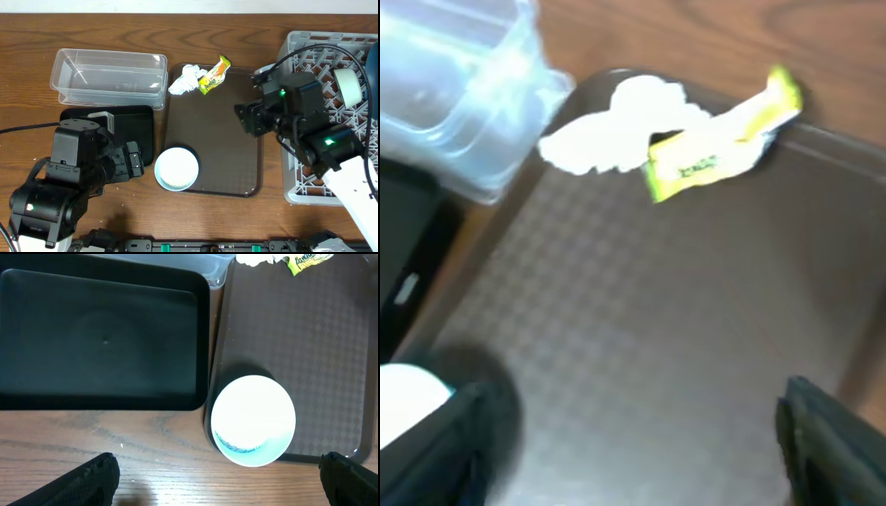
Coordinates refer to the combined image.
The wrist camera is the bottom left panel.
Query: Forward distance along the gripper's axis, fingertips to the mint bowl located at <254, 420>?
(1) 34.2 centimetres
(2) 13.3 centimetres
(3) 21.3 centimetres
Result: (3) 21.3 centimetres
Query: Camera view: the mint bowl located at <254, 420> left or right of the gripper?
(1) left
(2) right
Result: (2) right
